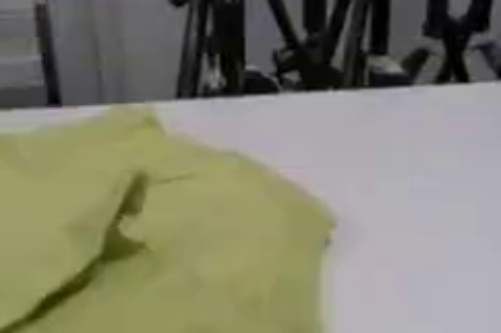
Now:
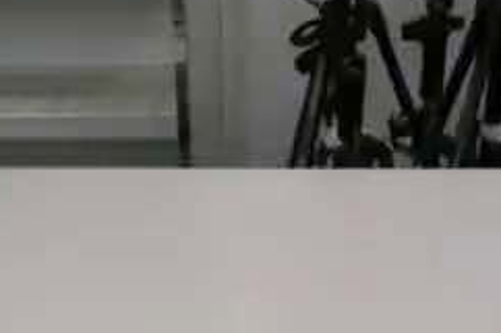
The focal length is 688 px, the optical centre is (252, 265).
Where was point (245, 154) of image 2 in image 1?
[126, 103]
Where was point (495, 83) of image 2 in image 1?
[378, 12]
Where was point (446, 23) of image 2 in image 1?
out of view
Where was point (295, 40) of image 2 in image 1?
out of view
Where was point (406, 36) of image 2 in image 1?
out of view
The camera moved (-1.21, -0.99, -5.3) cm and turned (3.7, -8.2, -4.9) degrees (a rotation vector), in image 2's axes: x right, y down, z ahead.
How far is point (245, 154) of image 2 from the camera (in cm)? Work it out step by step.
Same point in image 1: (126, 103)
Lens distortion: small
With the camera's turn undone = (126, 103) rotated by (-3.7, 8.2, 4.9) degrees = (239, 146)
Disparity in y = 146 - 154 = -8 px, too small to triangulate
Depth ~ 159.4 cm
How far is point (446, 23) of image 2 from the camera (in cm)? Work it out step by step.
Same point in image 1: out of view, so can't triangulate
Depth ~ 108.5 cm
